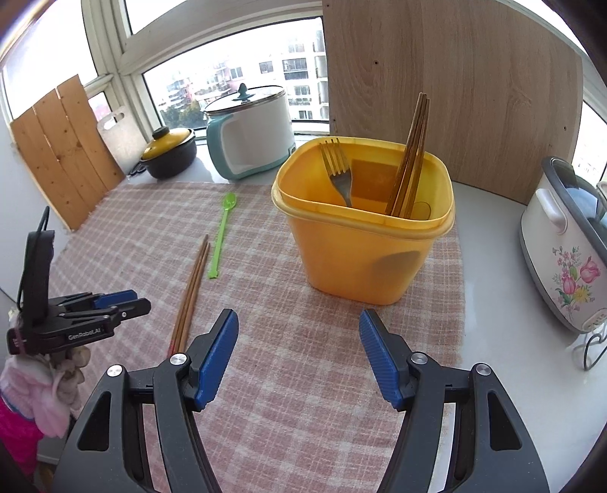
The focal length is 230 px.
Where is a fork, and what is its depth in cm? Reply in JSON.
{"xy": [336, 161], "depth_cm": 22.9}
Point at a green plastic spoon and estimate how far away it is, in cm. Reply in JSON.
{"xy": [228, 204], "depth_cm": 38.4}
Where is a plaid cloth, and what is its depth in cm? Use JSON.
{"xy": [298, 416], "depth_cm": 18.5}
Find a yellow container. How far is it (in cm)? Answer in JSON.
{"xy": [361, 255], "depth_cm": 17.4}
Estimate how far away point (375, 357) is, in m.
0.09
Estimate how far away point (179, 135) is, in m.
0.48
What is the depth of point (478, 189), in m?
0.35
